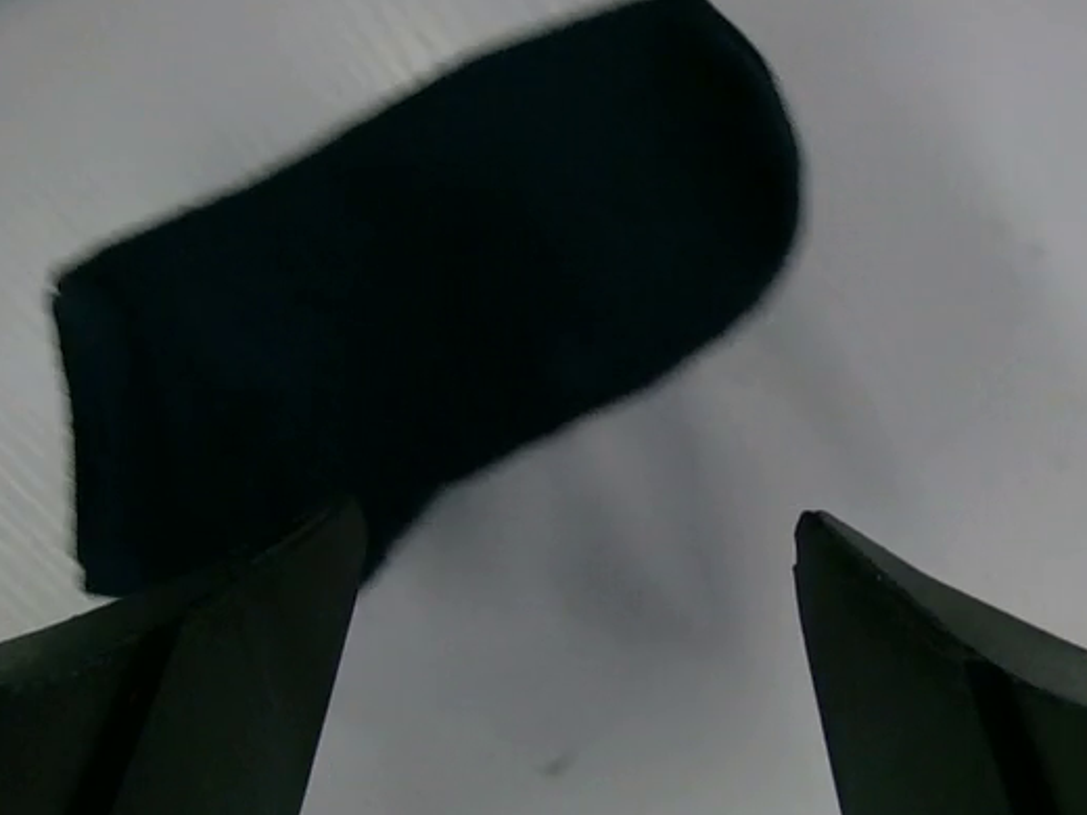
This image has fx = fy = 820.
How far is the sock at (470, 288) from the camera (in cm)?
18.0
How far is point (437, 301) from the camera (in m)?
0.183
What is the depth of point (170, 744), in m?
0.086
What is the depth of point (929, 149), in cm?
20.8
